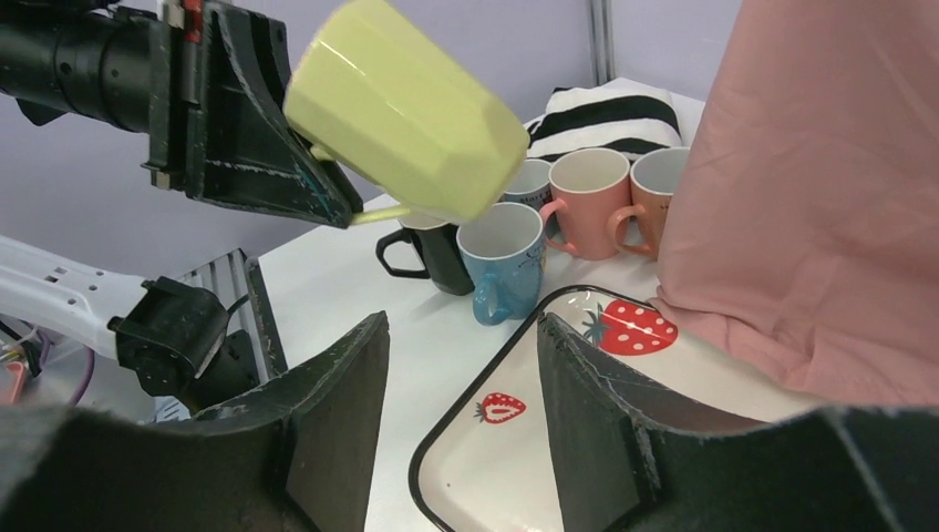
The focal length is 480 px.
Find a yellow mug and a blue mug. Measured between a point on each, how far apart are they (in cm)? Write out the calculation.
Yellow mug: pixel (392, 111), depth ≈ 22.0 cm
Blue mug: pixel (499, 241), depth ≈ 48.9 cm
Offset across the image ≈ 8.1 cm
Depth offset = 48.9 − 22.0 = 26.9 cm
Distance = √(offset across the image² + depth offset²) = √(8.1² + 26.9²) = 28.1 cm
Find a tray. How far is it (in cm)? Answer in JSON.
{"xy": [481, 476], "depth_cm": 38.3}
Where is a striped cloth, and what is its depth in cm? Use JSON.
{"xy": [605, 116], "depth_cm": 65.3}
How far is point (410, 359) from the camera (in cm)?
49.5
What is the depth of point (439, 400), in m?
0.447
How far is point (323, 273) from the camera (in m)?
0.648
